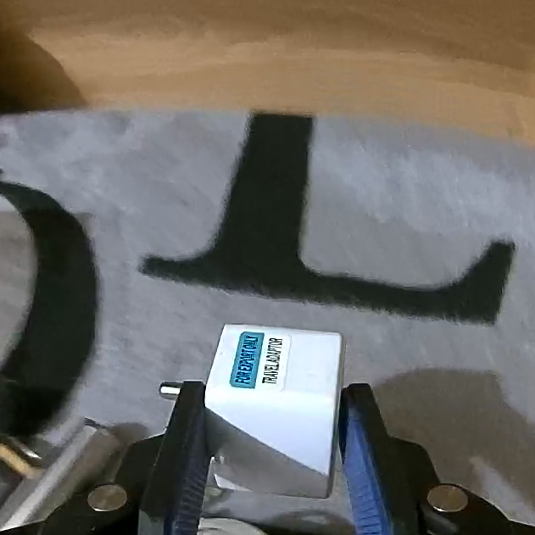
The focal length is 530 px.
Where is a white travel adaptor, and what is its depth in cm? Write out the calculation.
Pixel: (277, 398)
Opposite edges: (206, 407), (337, 415)
Apparent size = √((337 − 206)² + (415 − 407)²) = 131 px
Real size ≈ 2.8 cm
Depth = focal length × real size / apparent size = 530 × 2.8 / 131 = 11.3 cm
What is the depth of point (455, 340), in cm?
21.0
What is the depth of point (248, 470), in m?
0.12
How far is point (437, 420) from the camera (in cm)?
18.4
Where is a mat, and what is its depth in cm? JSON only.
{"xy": [498, 407], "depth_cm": 18.6}
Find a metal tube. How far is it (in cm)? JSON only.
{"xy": [65, 466], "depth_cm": 15.7}
